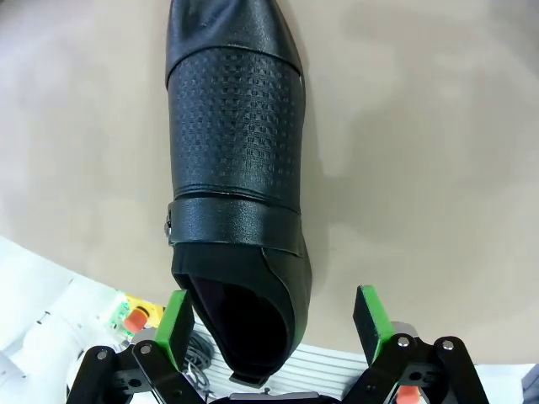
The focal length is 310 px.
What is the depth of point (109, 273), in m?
0.343
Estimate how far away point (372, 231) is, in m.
0.214
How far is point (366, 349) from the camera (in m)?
0.108
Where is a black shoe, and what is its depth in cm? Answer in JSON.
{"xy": [234, 80], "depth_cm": 14.0}
